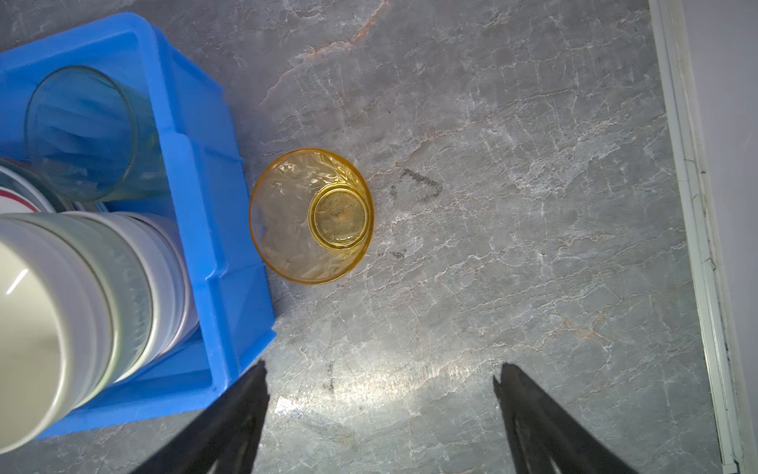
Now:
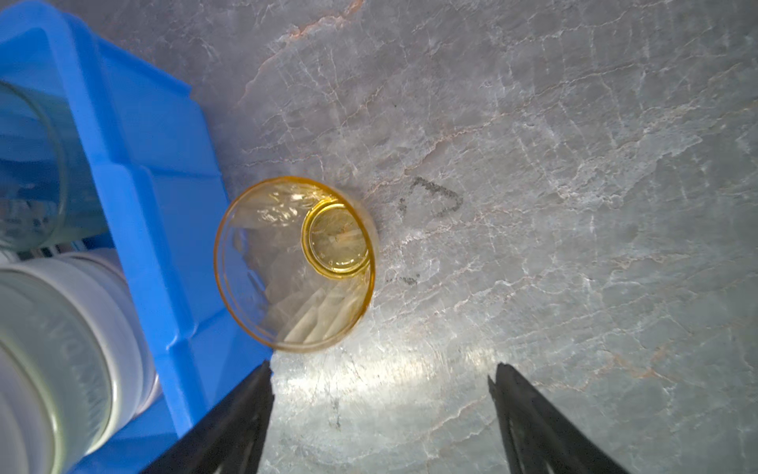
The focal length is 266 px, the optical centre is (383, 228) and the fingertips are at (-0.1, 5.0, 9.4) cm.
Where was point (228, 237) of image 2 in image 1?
[259, 199]
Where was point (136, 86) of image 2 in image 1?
[189, 82]
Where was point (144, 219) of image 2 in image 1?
[199, 177]
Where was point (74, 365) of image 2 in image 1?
[131, 287]
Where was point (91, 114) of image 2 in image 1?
[166, 97]
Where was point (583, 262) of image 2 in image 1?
[536, 240]
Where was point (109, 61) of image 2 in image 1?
[174, 61]
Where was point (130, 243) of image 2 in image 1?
[184, 195]
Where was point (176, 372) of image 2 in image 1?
[211, 301]
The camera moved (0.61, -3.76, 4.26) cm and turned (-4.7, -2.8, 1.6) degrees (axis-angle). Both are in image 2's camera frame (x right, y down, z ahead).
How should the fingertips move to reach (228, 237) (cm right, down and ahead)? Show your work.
In image 1: (259, 199)
Lens distortion: small
Corrected for the turn = (259, 199) rotated by (4.7, 2.8, -1.6) degrees = (272, 181)
Parallax in y = 181 − 237 = -56 px
Pixels from centre = 181 − 228 = -47 px
Depth = (focal length × move down − pixels from centre × move ahead) ÷ parallax = (266 × (-3.76) − (-47) × 4.26) ÷ (-56) = (-1000.16 − (-200.22)) ÷ (-56) = -799.94 ÷ (-56) = 14.3 cm
Right of the camera = (x − centre x) × depth ÷ focal length = (228 − 383) × 14.3 ÷ 266 = -8.3 cm
Down from the camera = (y − centre y) × depth ÷ focal length = (237 − 228) × 14.3 ÷ 266 = 0.5 cm
From the fingertips = (right, down, depth) − fingertips = (-8.3, 0.5, 14.3) − (-0.1, 5.0, 9.4) = (-8.2, -4.5, 4.9) cm
Is that point where the fingertips would close? no
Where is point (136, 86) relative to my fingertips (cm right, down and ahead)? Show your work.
In image 1: (189, 82)
Lens distortion: small
Corrected for the turn = (189, 82) rotated by (4.7, 2.8, -1.6) degrees = (195, 64)
Parallax in x = 195 − 136 = 59 px
Pixels from centre = 195 − 383 = -188 px
Depth = (focal length × move right − pixels from centre × move ahead) ÷ parallax = (266 × 0.61 − (-188) × 4.26) ÷ 59 = (162.26 − (-800.88)) ÷ 59 = 963.14 ÷ 59 = 16.3 cm
Right of the camera ≈ -15.2 cm
Down from the camera ≈ -8.2 cm
From the fingertips = (right, down, depth) − fingertips = (-15.2, -8.2, 16.3) − (-0.1, 5.0, 9.4) = (-15.1, -13.2, 6.9) cm
Is that point where the fingertips would close? no
